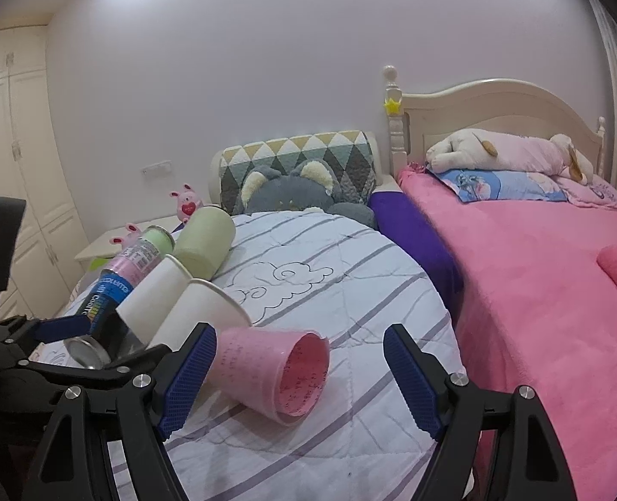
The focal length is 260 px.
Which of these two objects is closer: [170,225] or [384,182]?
[384,182]

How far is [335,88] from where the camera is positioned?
1.01 m

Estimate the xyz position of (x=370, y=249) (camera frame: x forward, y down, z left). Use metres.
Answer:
(0.344, -0.002, -0.082)

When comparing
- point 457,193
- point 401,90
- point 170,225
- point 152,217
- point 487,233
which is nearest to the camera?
point 487,233

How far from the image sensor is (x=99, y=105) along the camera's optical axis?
3.401 feet

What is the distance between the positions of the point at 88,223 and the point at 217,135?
1.28 meters

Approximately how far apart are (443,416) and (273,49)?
4.279 ft

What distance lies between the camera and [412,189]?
96.7 cm

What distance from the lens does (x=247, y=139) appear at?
3.815ft

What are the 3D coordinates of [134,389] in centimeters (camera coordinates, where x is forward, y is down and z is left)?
(6.1, 4.3, 5.4)

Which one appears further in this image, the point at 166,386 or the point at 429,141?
the point at 429,141

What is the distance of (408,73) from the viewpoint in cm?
93.8

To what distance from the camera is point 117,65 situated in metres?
0.92

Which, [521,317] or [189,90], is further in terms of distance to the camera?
[189,90]

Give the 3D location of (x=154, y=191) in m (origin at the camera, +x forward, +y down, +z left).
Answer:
(1.331, -0.351, 0.892)

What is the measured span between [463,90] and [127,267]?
137.3 centimetres

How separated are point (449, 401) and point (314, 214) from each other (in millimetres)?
425

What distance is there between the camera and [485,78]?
879 millimetres

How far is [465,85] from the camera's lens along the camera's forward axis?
89.0cm

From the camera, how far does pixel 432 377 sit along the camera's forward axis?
73mm

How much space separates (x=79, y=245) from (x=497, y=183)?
254.6cm

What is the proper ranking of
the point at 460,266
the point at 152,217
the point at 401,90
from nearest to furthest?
1. the point at 460,266
2. the point at 401,90
3. the point at 152,217

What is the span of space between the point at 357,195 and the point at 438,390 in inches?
39.44
